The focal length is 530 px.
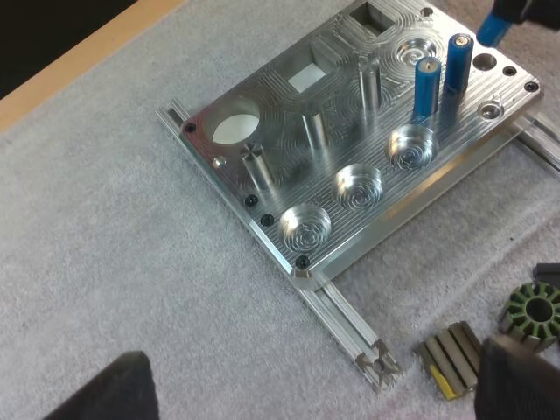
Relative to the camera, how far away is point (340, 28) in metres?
0.477

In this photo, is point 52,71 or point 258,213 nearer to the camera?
point 258,213

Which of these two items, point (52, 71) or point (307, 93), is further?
point (52, 71)

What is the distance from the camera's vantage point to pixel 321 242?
0.390 m

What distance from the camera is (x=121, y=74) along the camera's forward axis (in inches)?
23.02

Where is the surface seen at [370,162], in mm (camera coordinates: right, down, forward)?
(62, -45, 411)

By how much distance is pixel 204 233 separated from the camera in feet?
1.564

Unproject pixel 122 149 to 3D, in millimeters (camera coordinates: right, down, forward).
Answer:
(-169, -72, 538)

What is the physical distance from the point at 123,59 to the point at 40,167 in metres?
0.149

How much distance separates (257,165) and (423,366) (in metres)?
0.190

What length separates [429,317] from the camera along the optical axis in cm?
40.6

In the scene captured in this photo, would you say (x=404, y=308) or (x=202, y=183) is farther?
(x=202, y=183)

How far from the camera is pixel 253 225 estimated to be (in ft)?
1.341

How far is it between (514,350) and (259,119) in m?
0.385

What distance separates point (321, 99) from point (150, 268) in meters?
0.208

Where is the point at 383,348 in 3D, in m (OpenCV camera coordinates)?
(0.067, 0.093, 0.388)

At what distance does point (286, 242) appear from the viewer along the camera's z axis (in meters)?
0.395

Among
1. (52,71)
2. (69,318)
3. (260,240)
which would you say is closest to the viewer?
(260,240)

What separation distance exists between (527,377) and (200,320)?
0.382 meters

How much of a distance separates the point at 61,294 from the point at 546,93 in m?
0.456

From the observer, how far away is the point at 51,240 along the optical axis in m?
0.505

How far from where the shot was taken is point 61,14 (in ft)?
2.295

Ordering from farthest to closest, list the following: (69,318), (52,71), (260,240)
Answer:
(52,71) → (69,318) → (260,240)
